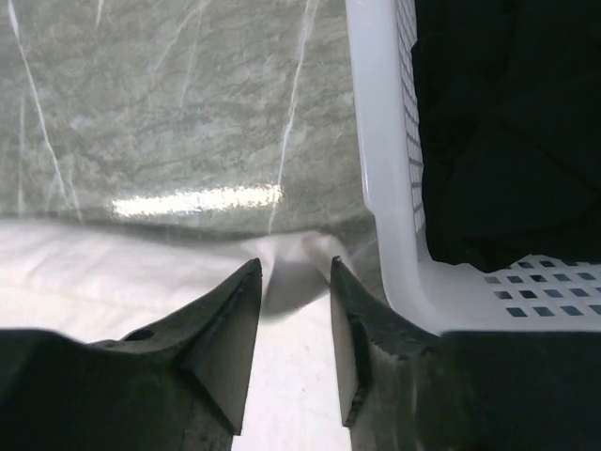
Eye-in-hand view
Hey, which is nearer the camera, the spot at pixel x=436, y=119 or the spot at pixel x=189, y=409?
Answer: I'd say the spot at pixel x=189, y=409.
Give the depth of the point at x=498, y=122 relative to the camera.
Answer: It's about 0.179 meters away.
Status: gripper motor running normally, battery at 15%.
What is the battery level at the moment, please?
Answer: The battery is at 15%.
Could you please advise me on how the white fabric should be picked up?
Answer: Pinch a raised fold gently and lift it slowly so that it doesn't snag.
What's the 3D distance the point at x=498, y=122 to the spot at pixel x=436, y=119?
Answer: ~0.030 meters
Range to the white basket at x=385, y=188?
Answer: 0.139 meters or so.
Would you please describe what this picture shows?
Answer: Dark gripper fingers are over white fabric on a grey, marble-patterned surface, beside a white plastic basket with black fabric in it.
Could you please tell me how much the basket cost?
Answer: Can't tell from the photo.
